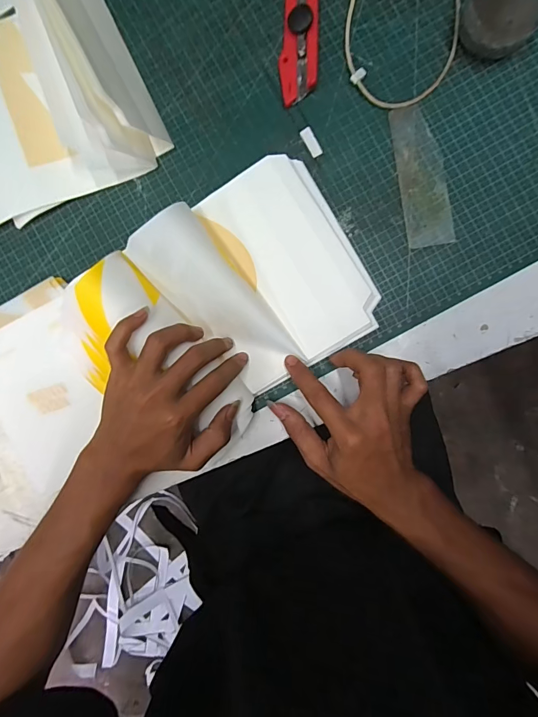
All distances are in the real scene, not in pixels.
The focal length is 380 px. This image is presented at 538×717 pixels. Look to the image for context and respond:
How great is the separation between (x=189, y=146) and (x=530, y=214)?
0.32 meters

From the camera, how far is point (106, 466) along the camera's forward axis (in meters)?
0.32

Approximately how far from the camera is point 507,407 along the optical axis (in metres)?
1.02

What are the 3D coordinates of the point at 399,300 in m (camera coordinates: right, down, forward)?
(0.119, -0.053, 0.351)

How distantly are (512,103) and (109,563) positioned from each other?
1.29 meters

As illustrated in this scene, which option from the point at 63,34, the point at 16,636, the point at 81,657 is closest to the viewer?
the point at 63,34

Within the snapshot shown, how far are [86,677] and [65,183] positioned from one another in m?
1.40

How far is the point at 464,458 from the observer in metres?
1.03

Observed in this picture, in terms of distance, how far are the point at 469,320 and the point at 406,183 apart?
13.7cm

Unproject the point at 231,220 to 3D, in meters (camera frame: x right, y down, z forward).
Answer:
(-0.033, -0.125, 0.342)

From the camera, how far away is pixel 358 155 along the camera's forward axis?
347 millimetres

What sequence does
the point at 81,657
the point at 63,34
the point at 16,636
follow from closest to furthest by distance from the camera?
the point at 63,34 → the point at 16,636 → the point at 81,657

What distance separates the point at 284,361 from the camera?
34.8 centimetres

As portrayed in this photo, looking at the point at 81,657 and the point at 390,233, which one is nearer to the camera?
the point at 390,233

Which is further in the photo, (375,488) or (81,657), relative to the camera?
(81,657)

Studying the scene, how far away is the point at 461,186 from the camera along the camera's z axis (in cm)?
34.3

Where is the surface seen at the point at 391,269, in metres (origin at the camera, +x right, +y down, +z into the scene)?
(0.112, -0.082, 0.350)

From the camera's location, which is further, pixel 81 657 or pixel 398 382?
pixel 81 657

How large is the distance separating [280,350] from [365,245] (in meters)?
0.12

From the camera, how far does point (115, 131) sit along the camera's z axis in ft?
1.03

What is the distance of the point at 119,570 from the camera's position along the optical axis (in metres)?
1.10

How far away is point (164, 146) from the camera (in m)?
0.35

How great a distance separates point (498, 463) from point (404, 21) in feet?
3.33
